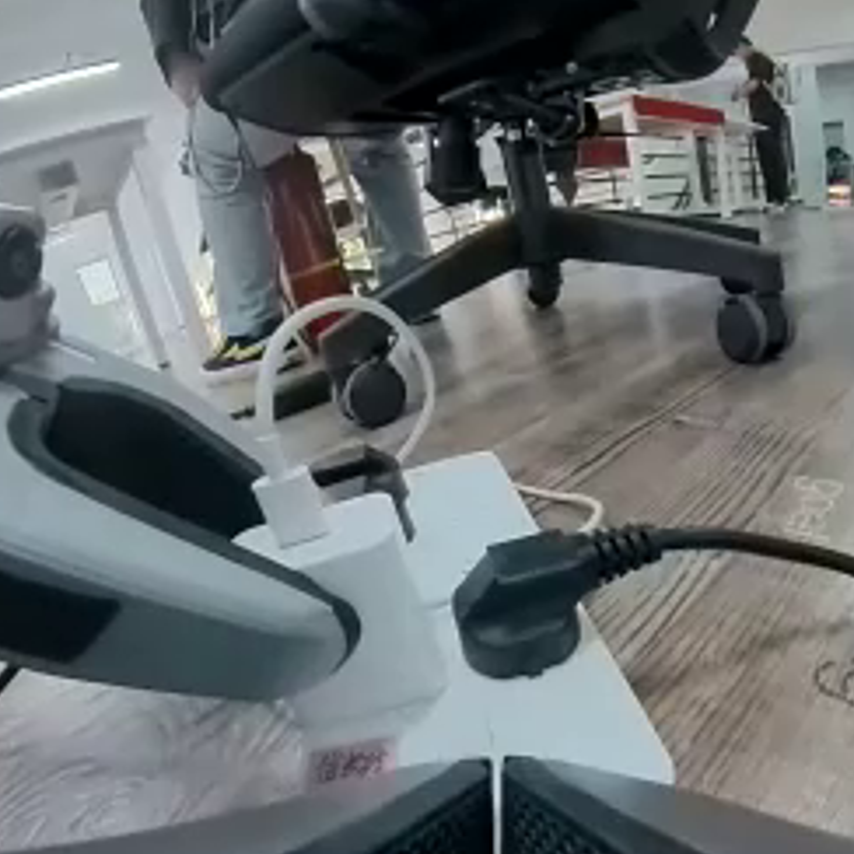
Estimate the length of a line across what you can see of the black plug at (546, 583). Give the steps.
Actual size ≈ 4.9 cm
Edges: (473, 666), (591, 533)
Size in pixels = √((591 - 473)² + (666 - 533)²) = 178 px
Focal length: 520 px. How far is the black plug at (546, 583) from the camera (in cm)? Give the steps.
Distance = focal length × actual size / size in pixels = 520 × 4.9 / 178 = 14.3 cm
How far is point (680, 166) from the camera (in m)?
3.392
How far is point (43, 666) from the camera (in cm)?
7.6
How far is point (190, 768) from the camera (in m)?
0.164
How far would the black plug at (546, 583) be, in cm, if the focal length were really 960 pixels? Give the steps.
Distance = focal length × actual size / size in pixels = 960 × 4.9 / 178 = 26.4 cm
